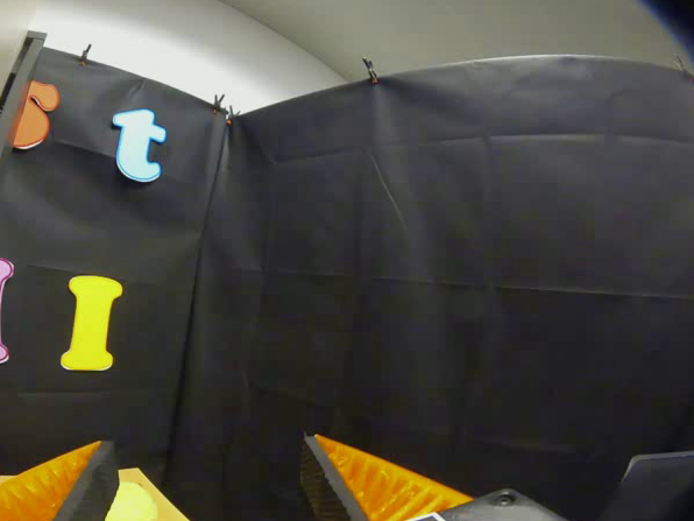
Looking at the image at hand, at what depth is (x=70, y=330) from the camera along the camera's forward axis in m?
0.82

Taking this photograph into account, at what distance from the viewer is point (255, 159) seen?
3.813ft

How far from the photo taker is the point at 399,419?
75.0 centimetres

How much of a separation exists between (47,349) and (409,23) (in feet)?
7.30

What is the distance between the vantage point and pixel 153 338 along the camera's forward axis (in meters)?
1.08

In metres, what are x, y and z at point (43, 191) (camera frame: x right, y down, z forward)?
(-0.783, -0.229, 0.729)

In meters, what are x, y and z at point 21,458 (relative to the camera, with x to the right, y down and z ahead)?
(-0.902, 0.707, 0.638)

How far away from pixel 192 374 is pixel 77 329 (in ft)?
1.47

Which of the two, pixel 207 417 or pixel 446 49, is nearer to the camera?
pixel 207 417

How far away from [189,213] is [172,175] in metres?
0.16

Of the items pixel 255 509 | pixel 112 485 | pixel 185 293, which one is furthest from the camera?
pixel 185 293

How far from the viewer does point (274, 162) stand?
1104 mm

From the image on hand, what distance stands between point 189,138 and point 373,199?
747mm

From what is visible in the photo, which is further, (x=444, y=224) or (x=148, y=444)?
(x=148, y=444)

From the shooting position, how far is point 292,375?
3.062 ft

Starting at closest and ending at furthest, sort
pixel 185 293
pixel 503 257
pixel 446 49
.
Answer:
pixel 503 257, pixel 185 293, pixel 446 49

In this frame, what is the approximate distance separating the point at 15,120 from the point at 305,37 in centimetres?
183.2

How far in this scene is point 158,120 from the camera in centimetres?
106.7

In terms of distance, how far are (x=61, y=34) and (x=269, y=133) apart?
795 millimetres

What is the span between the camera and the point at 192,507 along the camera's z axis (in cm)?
103.2

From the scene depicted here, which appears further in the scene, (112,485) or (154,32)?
(154,32)

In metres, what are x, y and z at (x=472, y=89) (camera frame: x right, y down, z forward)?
(0.337, -0.442, 0.773)

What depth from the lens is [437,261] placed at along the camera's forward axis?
2.569 ft
